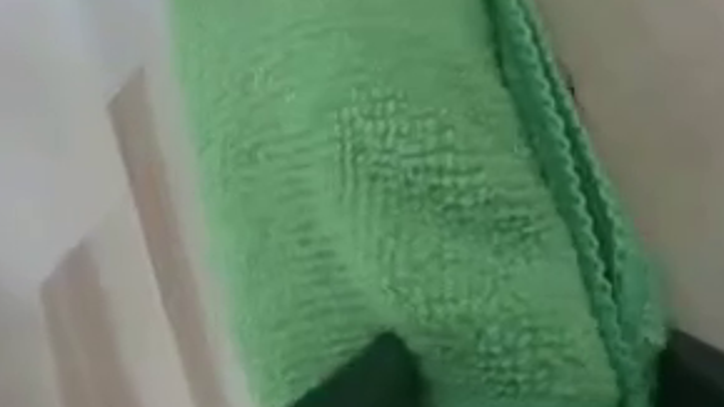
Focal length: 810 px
Input: depth from camera for pixel (547,345)
Output: 0.093 meters.
Input: Distance of pixel (535,355) from the lens?
Output: 0.092 meters.
Input: What is the depth value of pixel (136,31)?
Output: 0.184 meters.
